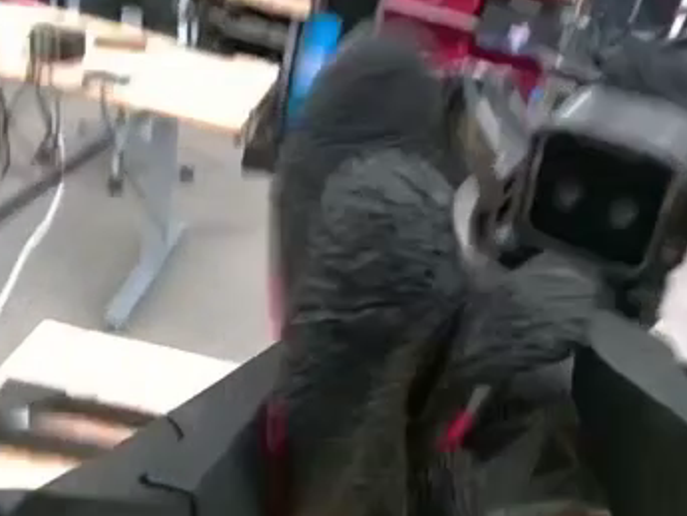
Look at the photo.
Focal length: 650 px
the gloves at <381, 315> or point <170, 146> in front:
the gloves at <381, 315>
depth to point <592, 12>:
4.25 m
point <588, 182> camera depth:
0.20 m
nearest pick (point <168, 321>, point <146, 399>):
point <146, 399>
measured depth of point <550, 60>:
3.74 m
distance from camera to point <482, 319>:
0.10 m
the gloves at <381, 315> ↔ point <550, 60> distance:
4.03 m
